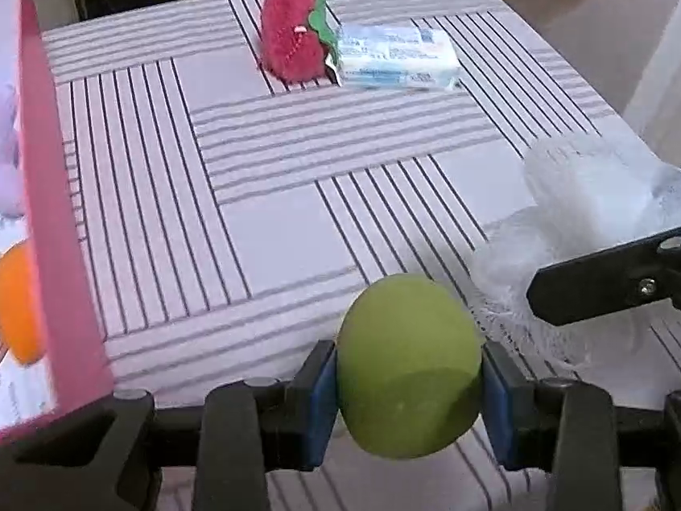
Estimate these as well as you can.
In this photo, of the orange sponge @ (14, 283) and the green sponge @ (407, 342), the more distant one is the orange sponge.
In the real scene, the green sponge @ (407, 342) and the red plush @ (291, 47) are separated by ten inches, point to point.
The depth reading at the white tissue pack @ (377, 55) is fifteen inches.
